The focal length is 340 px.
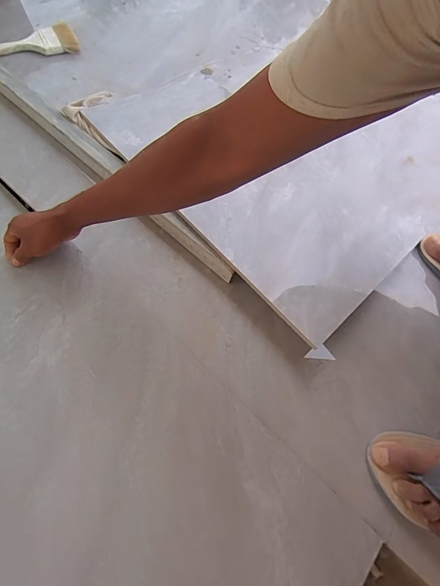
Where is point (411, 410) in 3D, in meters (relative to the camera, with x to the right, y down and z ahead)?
(0.256, 0.154, 0.525)

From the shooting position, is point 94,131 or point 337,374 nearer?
point 337,374

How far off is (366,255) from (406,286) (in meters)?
0.09

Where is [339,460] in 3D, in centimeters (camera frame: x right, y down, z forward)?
(14.3, 20.2, 47.6)

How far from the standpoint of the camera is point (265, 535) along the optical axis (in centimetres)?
42.4

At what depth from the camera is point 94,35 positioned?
0.82 meters

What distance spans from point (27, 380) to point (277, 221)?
438 millimetres

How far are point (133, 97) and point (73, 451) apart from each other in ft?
2.18

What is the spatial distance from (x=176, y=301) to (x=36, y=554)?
1.054 ft

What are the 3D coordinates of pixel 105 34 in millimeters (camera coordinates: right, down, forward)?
(-313, -704, 822)

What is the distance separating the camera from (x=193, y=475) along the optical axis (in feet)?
1.44

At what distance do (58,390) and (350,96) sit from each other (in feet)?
1.48

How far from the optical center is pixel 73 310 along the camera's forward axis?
1.609 feet

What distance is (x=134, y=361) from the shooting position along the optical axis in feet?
1.56

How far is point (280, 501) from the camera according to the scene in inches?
17.29

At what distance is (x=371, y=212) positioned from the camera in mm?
643

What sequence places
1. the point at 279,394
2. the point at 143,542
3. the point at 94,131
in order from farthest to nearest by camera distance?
1. the point at 94,131
2. the point at 279,394
3. the point at 143,542

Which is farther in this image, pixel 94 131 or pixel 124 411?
pixel 94 131

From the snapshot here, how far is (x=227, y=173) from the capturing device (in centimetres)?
34.4

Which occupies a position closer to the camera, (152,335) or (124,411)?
(124,411)

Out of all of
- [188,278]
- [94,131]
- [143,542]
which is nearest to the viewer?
[143,542]

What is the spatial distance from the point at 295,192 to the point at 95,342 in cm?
42.3

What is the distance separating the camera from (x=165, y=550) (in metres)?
0.41
